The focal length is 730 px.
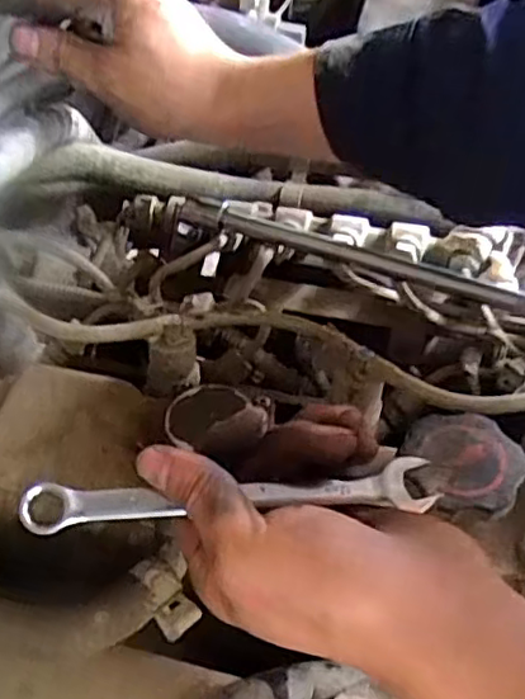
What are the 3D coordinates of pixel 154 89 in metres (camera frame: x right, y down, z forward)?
(-0.061, -0.137, 0.428)

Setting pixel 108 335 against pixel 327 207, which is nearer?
pixel 108 335

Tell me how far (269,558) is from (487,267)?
28.0cm

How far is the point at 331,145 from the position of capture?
429 mm

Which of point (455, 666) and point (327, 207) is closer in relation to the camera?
point (455, 666)

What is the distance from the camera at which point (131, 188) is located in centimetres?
55.2

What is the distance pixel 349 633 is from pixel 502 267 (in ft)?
0.919

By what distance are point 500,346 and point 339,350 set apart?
90mm

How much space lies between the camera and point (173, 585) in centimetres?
31.0

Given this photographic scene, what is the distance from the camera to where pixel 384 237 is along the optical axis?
1.608ft

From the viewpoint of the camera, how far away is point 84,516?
0.865 feet

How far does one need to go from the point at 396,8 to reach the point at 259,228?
1.253 ft

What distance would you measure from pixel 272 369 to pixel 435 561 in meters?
0.273

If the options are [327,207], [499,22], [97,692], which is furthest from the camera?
[327,207]

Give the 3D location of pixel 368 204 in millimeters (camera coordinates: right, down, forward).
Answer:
(70, -93, 538)

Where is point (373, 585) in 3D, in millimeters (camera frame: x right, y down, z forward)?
(34, 72, 216)

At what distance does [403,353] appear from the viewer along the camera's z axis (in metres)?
0.482

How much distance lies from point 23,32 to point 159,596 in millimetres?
320

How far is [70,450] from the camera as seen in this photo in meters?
0.361

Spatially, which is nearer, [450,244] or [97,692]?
[97,692]

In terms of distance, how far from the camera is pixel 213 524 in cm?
23.8

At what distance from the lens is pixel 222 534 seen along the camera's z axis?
23.4cm

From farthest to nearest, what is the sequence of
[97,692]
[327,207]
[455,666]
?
[327,207]
[97,692]
[455,666]
